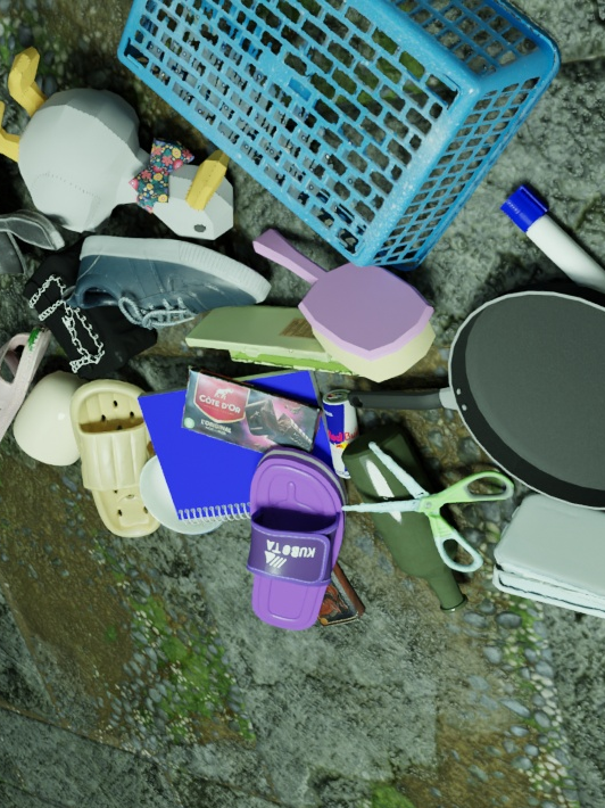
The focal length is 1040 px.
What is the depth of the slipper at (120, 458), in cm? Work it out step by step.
Edges: (103, 379), (126, 537)
True span across the line of sight ≈ 20.2 cm
Span in pixels = √((126 - 103)² + (537 - 379)²) = 160 px
Distance from the camera = focal length · true span / span in pixels = 1040 · 20.2 / 160 = 131.3 cm
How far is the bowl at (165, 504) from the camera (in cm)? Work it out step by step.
Edges: (144, 464), (214, 530)
True span across the line of sight ≈ 11.7 cm
Span in pixels = √((214 - 144)² + (530 - 464)²) = 96 px
Distance from the camera = focal length · true span / span in pixels = 1040 · 11.7 / 96 = 126.8 cm
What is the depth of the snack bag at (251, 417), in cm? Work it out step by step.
Edges: (185, 399), (315, 437)
True span across the line of sight ≈ 14.9 cm
Span in pixels = √((315 - 185)² + (437 - 399)²) = 135 px
Distance from the camera = focal length · true span / span in pixels = 1040 · 14.9 / 135 = 114.8 cm
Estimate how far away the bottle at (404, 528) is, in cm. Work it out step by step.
Edges: (366, 430), (455, 608)
True span across the line of sight ≈ 20.8 cm
Span in pixels = √((455 - 366)² + (608 - 430)²) = 199 px
Distance from the camera = focal length · true span / span in pixels = 1040 · 20.8 / 199 = 108.7 cm
